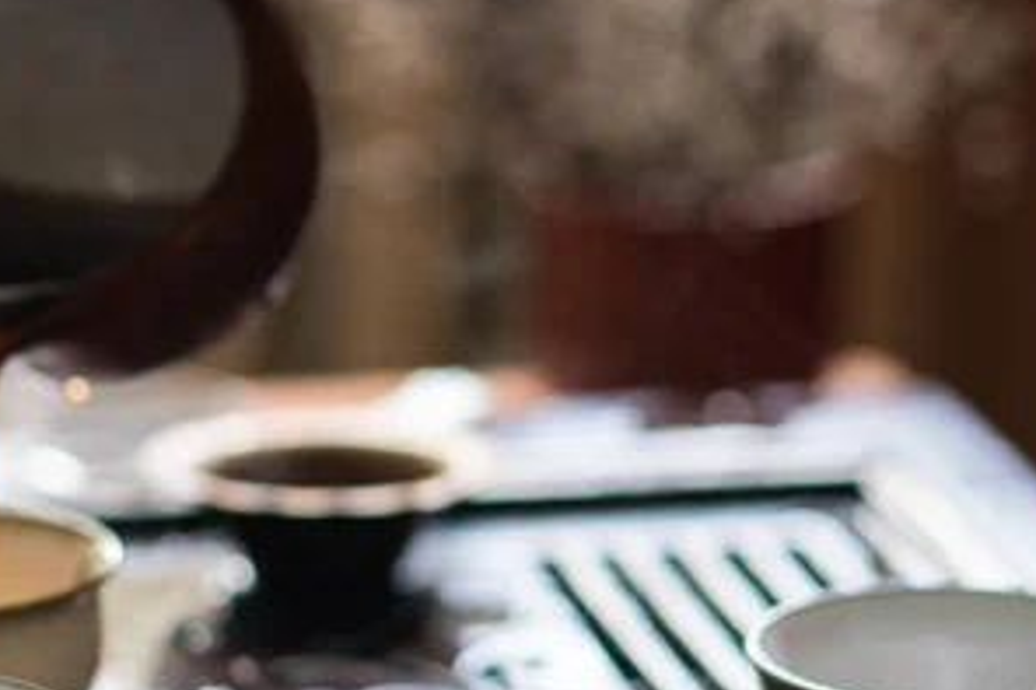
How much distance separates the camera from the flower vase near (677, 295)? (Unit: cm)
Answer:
Roughly 117.0 centimetres
